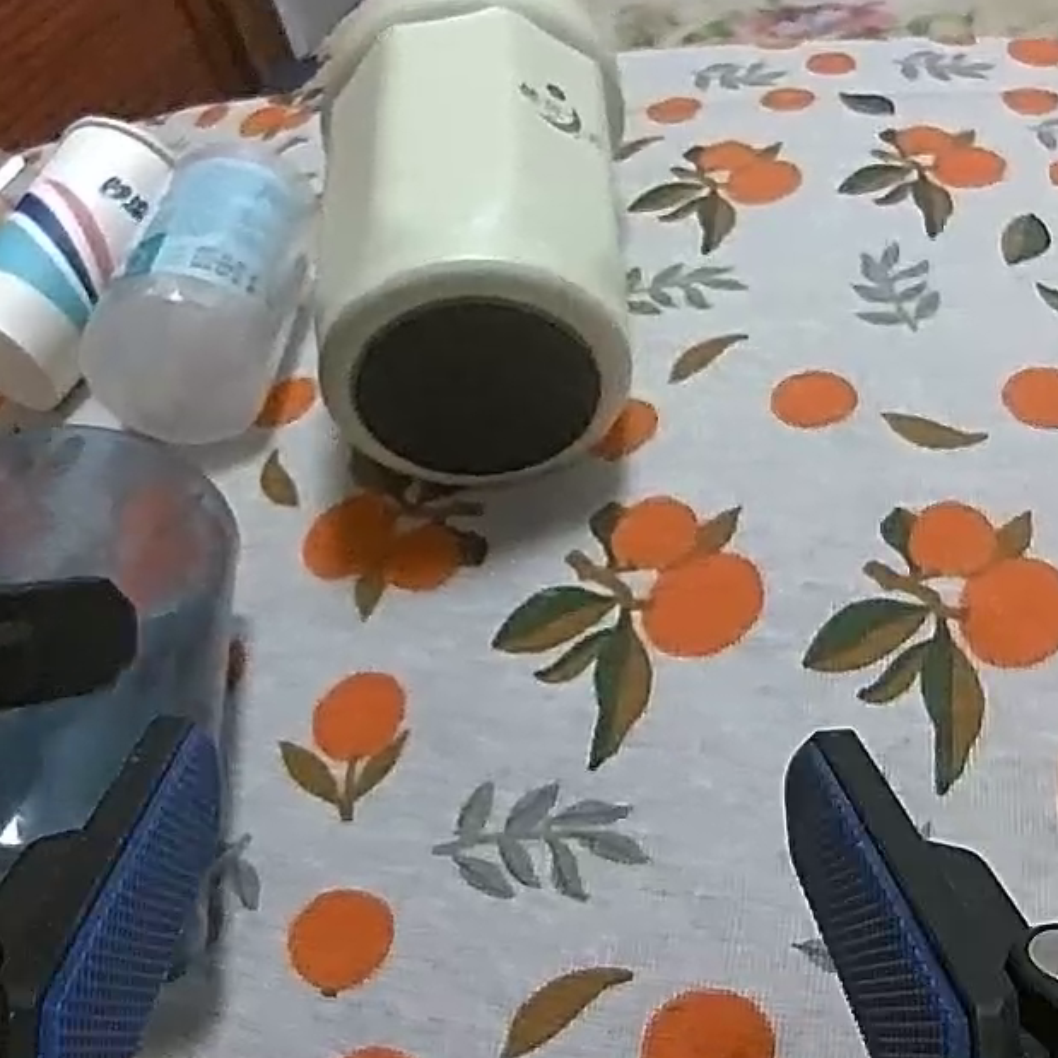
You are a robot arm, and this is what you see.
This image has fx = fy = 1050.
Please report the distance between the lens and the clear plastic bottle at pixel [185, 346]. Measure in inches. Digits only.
11

